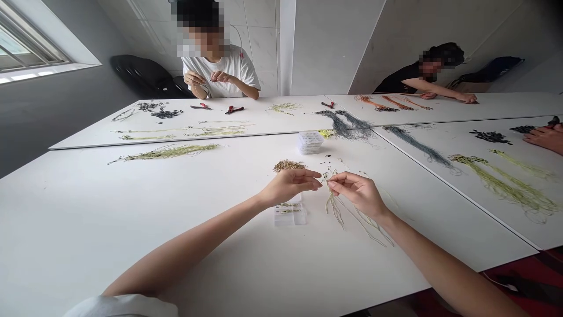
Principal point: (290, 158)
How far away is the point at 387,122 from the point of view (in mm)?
714

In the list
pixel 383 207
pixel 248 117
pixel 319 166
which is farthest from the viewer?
pixel 248 117

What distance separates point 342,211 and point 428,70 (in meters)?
1.566

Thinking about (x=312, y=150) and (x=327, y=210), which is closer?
(x=327, y=210)

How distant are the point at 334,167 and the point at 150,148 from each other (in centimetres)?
63.9

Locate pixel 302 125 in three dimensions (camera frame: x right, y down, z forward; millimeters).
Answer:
(54, -199, 633)

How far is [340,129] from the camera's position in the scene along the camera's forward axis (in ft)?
2.081

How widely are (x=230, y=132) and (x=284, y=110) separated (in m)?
0.365

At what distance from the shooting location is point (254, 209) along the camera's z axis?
0.233m

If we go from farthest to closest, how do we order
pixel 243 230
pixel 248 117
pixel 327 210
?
pixel 248 117
pixel 327 210
pixel 243 230

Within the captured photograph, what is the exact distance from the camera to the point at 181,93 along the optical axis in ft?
4.003

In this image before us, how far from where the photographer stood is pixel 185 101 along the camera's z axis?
2.748 ft

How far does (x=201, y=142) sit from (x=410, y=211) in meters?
0.692

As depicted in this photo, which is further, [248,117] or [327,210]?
[248,117]

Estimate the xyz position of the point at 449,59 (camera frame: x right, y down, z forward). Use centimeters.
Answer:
(115.7, -95.3, 100.7)

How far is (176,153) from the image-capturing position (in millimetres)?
473

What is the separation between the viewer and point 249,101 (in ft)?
2.863

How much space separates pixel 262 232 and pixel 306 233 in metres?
0.091

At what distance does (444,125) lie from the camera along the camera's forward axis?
73.6cm

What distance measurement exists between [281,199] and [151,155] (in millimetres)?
508

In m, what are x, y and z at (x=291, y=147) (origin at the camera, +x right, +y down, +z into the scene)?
(0.006, -0.051, 0.500)

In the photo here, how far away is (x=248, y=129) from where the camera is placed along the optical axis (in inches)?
23.14

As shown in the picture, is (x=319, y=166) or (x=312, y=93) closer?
(x=319, y=166)
